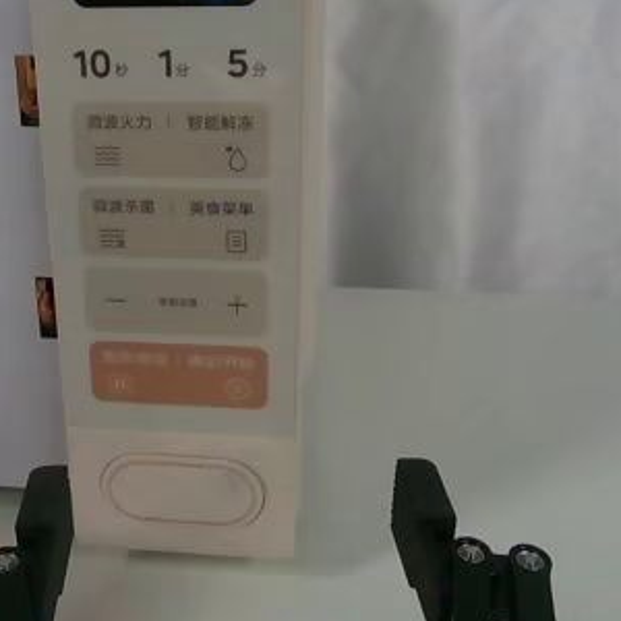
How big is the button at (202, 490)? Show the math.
Physical size ≈ 5.7 cm
Endpoints: (102, 487), (263, 493)
Apparent size = √((263 - 102)² + (493 - 487)²) = 161 px
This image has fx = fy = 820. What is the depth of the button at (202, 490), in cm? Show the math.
Depth = focal length · physical size / apparent size = 820 · 5.7 / 161 = 29.0 cm
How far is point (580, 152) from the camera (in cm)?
56.9
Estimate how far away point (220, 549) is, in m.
0.29
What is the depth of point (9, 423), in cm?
29.9
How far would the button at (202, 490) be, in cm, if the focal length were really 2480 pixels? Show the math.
Depth = focal length · physical size / apparent size = 2480 · 5.7 / 161 = 87.8 cm
